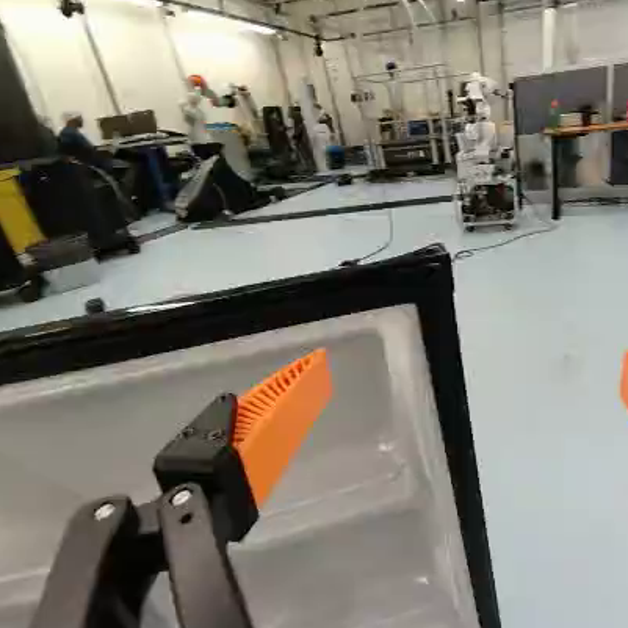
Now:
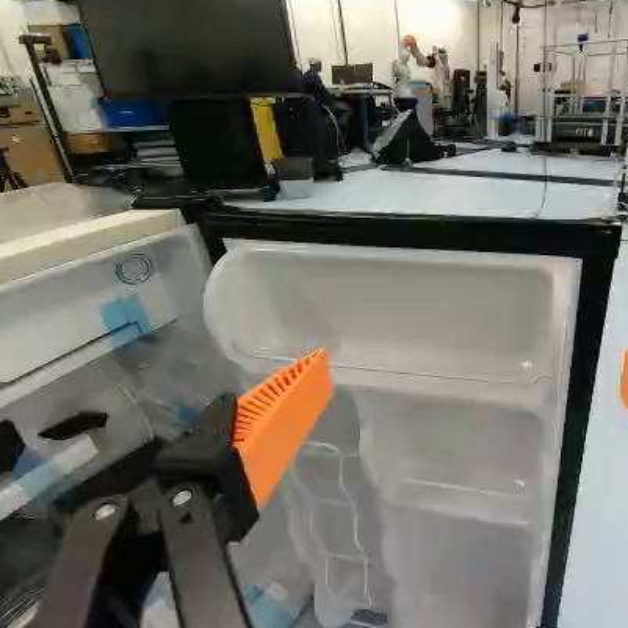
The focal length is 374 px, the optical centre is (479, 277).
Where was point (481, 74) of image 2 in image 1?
[295, 109]
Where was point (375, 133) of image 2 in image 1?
[174, 189]
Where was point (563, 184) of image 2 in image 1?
[407, 207]
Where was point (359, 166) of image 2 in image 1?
[161, 231]
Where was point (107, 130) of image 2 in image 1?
out of view
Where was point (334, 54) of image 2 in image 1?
[98, 104]
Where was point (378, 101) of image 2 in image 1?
[171, 151]
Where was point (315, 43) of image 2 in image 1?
[69, 94]
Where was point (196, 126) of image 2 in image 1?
out of view
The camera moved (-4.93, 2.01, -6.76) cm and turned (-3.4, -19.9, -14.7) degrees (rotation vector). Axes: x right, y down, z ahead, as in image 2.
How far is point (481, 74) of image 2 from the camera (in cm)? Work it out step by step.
Match in image 1: (295, 109)
Lens distortion: small
Without the rotation = (295, 109) rotated by (3.4, 19.9, 14.7) degrees = (480, 73)
Shift in x = 480 - 481 = -1 px, too small to triangulate
Depth by eye ≈ 860.5 cm
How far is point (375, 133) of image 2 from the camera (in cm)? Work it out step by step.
Match in image 1: (174, 189)
Lens distortion: small
Without the rotation = (174, 189) rotated by (3.4, 19.9, 14.7) degrees = (371, 134)
Shift in x = 371 - 375 = -4 px, too small to triangulate
Depth by eye ≈ 656.4 cm
